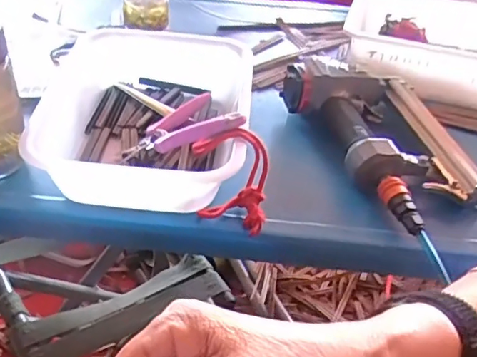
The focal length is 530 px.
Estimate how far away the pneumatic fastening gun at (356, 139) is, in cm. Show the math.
Endpoints: (283, 78), (424, 228)
Actual span ≈ 22.9 cm
Apparent span = √((424 - 283)² + (228 - 78)²) = 206 px
Depth = focal length · actual span / apparent span = 530 · 22.9 / 206 = 58.9 cm
